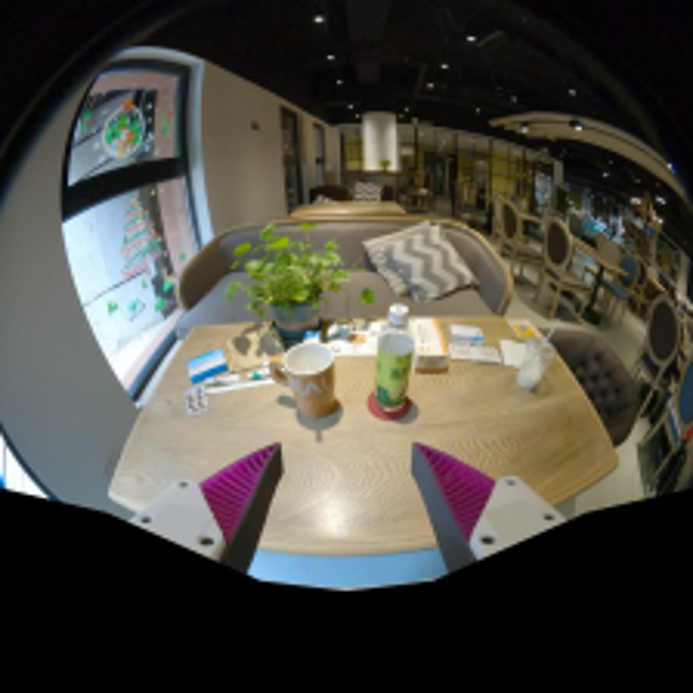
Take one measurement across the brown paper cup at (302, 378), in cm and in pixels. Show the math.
True size ≈ 12.9 cm
Edges: (300, 344), (304, 412)
Size in the image = sqrt((304 - 300)^2 + (412 - 344)^2) = 68 px
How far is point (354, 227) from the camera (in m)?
1.506
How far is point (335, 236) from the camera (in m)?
1.524
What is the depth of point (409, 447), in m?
0.461
